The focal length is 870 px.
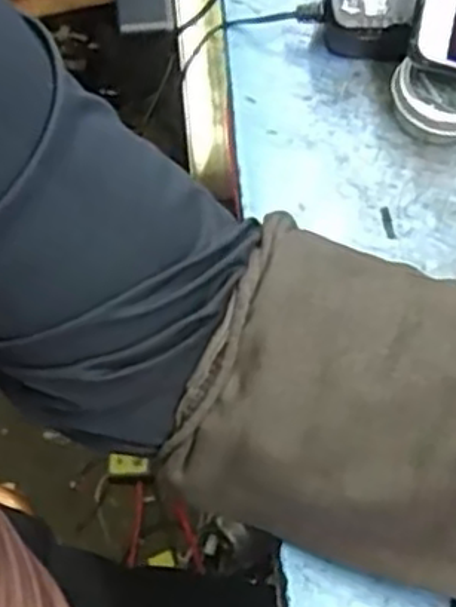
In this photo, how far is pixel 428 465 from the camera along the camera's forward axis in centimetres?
30.0

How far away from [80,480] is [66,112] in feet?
3.157

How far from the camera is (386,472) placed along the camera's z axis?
0.308 meters

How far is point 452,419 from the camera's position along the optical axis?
0.297 metres

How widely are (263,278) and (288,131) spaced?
15.9 cm

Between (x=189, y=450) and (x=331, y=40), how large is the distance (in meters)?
0.261

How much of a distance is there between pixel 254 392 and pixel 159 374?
35mm

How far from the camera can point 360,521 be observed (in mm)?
325

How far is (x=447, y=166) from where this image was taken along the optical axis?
460 millimetres

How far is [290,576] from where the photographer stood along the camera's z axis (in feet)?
1.179

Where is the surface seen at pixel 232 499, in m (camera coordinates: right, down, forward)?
(0.002, 0.077, 0.335)

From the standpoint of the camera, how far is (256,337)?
315mm

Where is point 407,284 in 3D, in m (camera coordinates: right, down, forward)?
(0.067, -0.007, 0.324)

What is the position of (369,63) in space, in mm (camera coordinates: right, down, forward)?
(77, -130, 484)

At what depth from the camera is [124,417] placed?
12.72 inches

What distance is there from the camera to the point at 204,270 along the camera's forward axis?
308mm

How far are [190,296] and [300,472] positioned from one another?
0.251 feet

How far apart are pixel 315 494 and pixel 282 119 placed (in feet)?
0.727
